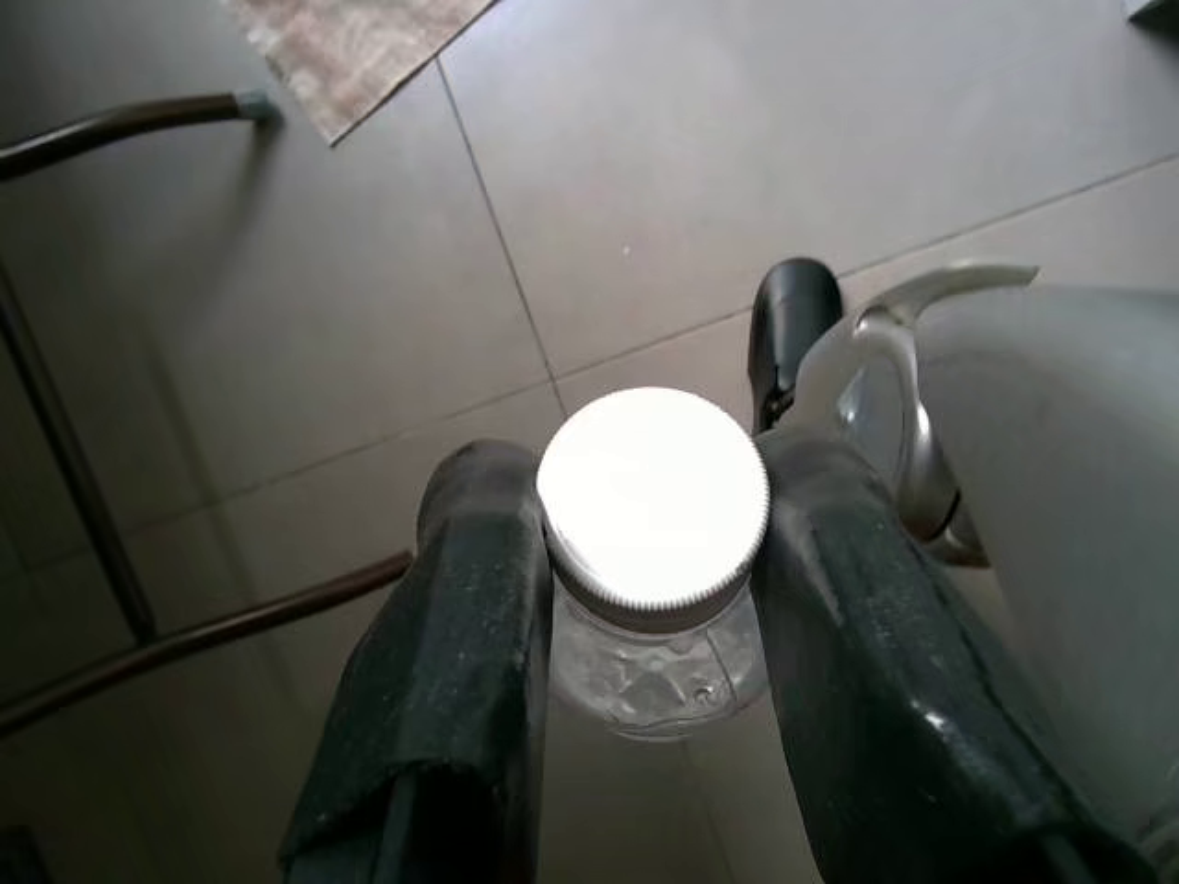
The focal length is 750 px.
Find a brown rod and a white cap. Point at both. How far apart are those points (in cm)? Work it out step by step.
Brown rod: pixel (93, 680), depth ≈ 51.9 cm
White cap: pixel (653, 487), depth ≈ 8.7 cm
Offset across the image ≈ 39.7 cm
Depth offset = 51.9 − 8.7 = 43.2 cm
Distance = √(offset across the image² + depth offset²) = √(39.7² + 43.2²) = 58.7 cm
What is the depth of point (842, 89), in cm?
57.6
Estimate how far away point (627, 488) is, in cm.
8.7
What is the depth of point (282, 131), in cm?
64.0
